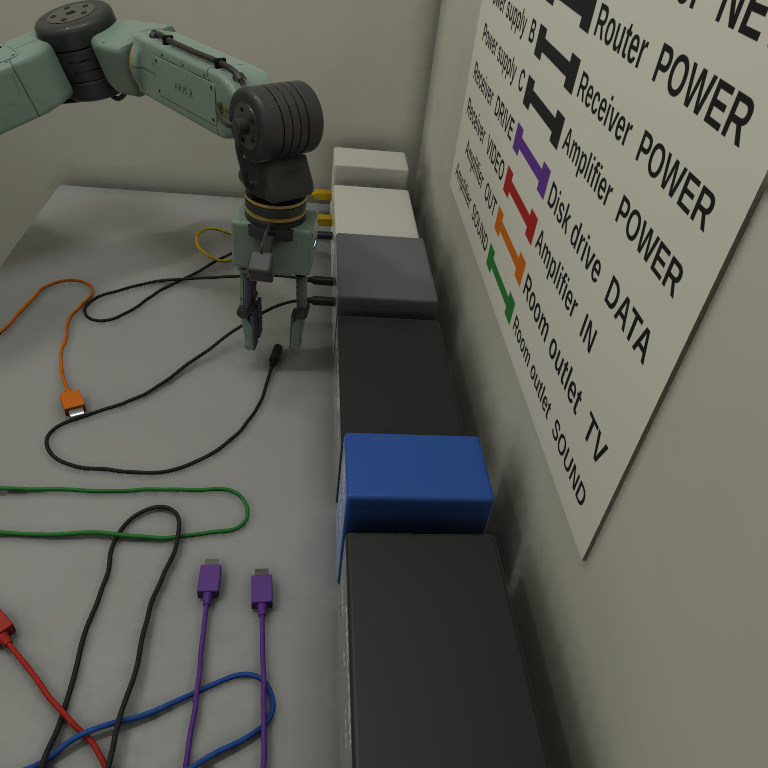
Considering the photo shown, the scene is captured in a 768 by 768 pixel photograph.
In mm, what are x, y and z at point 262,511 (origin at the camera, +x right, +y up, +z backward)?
(-118, -124, -660)

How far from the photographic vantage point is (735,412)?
11.69 inches

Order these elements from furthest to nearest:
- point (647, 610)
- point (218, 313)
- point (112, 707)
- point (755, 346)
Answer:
point (218, 313) > point (112, 707) > point (647, 610) > point (755, 346)

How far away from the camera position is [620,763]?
0.386 m

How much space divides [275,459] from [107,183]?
0.726m

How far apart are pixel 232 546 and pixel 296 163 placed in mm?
374

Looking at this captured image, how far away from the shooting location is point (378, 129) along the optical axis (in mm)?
1150

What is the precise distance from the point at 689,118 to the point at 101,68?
734mm

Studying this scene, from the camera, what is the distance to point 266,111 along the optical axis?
2.005 feet

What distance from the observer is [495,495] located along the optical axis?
0.650 m

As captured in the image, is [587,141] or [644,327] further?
[587,141]

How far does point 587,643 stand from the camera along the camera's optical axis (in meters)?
0.436

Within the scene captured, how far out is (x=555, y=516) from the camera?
19.60 inches

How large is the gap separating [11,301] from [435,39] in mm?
735

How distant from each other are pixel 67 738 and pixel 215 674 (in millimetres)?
108

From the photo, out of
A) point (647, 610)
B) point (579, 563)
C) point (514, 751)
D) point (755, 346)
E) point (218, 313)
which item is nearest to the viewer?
point (755, 346)

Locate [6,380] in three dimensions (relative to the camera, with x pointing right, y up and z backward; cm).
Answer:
(-42.5, 0.4, -76.5)

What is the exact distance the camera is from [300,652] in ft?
1.813

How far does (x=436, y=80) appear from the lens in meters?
1.048

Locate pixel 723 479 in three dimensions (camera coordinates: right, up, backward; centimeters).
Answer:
(15.1, -4.3, -30.3)

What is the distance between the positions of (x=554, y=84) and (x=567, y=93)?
0.033m

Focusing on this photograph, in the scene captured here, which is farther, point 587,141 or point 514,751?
point 587,141
